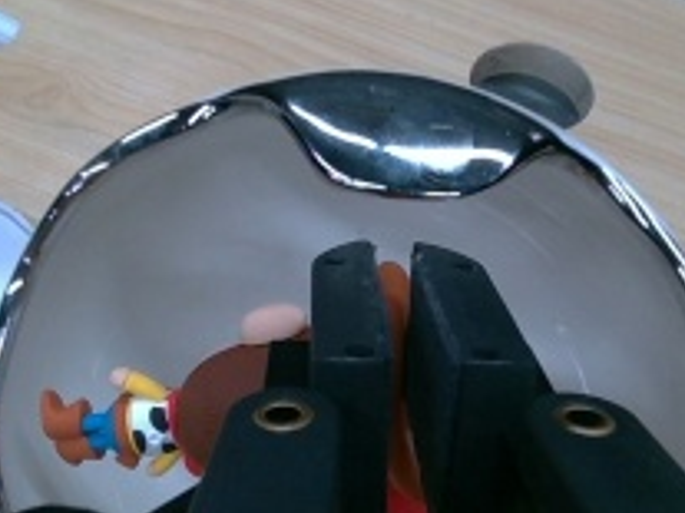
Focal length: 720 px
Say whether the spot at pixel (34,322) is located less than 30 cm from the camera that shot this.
Yes
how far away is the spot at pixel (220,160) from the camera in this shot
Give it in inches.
Estimated at 5.6 in.
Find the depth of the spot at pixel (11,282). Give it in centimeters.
It's 13.1 cm away.
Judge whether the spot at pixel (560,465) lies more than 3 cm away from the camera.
Yes
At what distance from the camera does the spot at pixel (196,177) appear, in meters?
It's 0.144 m away.
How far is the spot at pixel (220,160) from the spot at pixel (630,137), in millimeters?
About 196 mm, straight-line.
